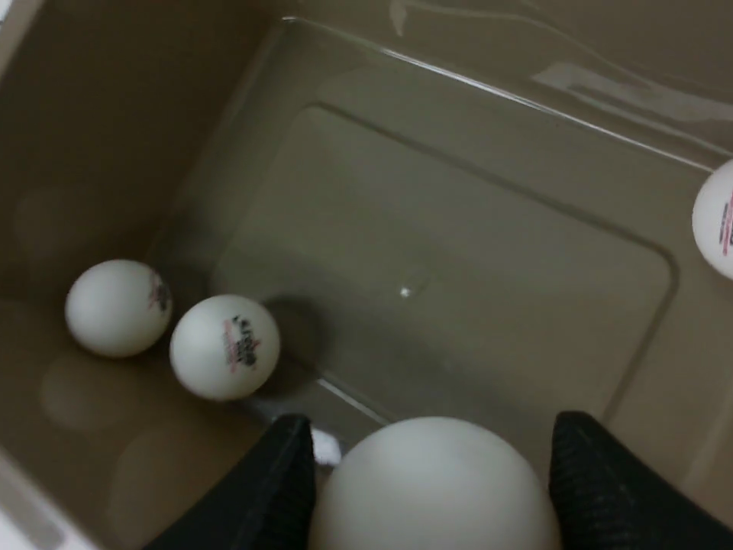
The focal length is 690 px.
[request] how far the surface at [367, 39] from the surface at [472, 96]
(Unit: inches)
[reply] 2in.
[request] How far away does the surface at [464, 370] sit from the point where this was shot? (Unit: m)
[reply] 0.29m.
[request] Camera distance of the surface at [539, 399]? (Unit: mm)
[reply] 272mm.
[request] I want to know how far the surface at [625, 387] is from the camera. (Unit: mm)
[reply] 261mm.
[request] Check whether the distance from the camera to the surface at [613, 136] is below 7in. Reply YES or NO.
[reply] NO.
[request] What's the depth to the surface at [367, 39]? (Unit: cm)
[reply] 32cm.
